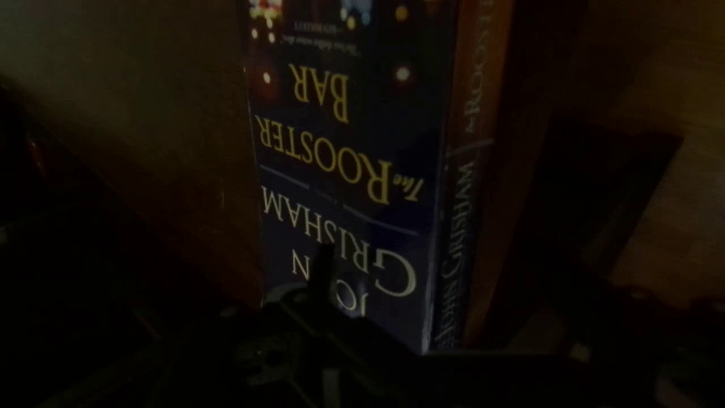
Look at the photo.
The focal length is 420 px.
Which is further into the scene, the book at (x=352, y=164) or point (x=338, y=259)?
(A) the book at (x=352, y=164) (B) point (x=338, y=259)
(B) point (x=338, y=259)
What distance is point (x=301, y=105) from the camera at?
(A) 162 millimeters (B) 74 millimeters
(A) 162 millimeters
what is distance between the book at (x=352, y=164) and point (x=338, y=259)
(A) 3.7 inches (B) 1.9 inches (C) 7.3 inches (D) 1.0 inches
(B) 1.9 inches
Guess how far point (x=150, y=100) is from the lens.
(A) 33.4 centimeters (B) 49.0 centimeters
(A) 33.4 centimeters
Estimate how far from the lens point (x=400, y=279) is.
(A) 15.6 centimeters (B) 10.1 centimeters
(A) 15.6 centimeters
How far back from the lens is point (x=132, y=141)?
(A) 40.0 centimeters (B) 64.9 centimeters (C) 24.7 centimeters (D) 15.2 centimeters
(A) 40.0 centimeters
